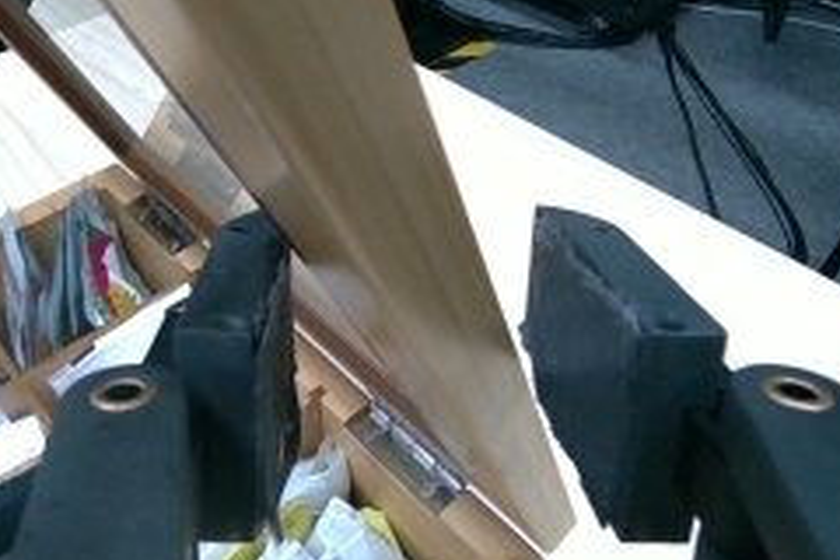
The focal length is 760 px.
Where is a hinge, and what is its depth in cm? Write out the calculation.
Pixel: (404, 453)
Edge pixels: (365, 412), (452, 499)
Size in the image = √((452 − 365)² + (499 − 412)²) = 123 px
Real size ≈ 3.6 cm
Distance = focal length × real size / size in the image = 760 × 3.6 / 123 = 22.2 cm
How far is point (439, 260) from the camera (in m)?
0.084
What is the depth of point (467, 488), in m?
0.213
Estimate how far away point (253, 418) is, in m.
0.072
